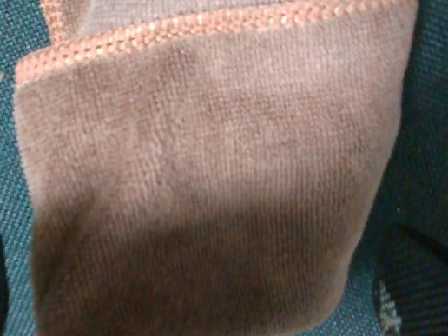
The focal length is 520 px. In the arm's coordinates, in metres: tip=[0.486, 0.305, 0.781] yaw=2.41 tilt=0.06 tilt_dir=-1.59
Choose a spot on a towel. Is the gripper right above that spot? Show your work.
Towel: at (213, 168)
Where the gripper would land: (190, 264)
Offset right in the picture ~ 0.005 m
Offset up in the picture ~ 0.023 m
Picture right, in the arm's axes = (cos(yaw), sin(yaw)) = (cos(2.41), sin(2.41)) = (-0.744, 0.668)
Picture up, in the arm's axes = (-sin(yaw), cos(yaw)) = (-0.668, -0.744)
Move = offset right * picture right + offset up * picture up = 0.005 * (-0.744, 0.668) + 0.023 * (-0.668, -0.744) = (-0.019, -0.014) m
Target = tip + move = (0.486, 0.305) + (-0.019, -0.014) = (0.467, 0.291) m
Distance to move = sqrt((-0.019)**2 + (-0.014)**2) = 0.024 m
Lined up (within 0.02 m)? 0.024 >= 0.02, so no
